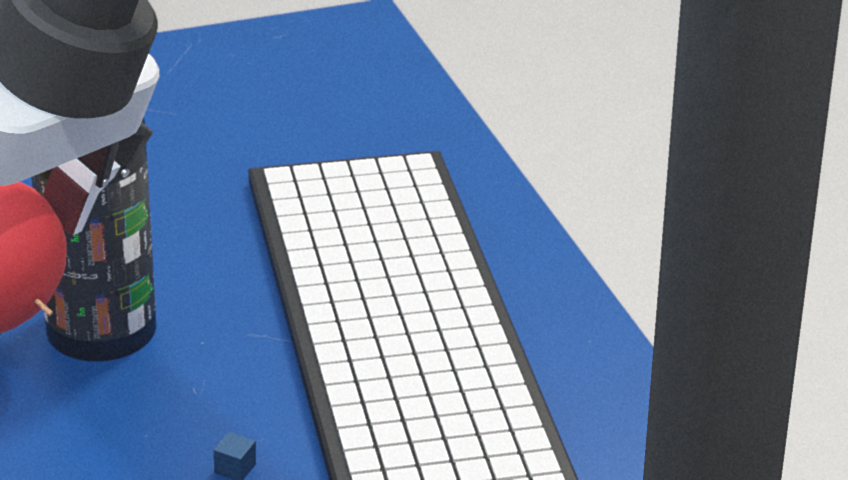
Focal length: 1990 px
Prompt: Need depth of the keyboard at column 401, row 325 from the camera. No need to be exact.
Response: I'd say 117 cm.

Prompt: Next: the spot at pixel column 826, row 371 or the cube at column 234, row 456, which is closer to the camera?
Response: That would be the cube at column 234, row 456.

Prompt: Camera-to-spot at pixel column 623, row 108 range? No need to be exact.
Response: Its depth is about 299 cm.

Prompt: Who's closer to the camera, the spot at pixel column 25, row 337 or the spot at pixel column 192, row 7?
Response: The closer one is the spot at pixel column 25, row 337.

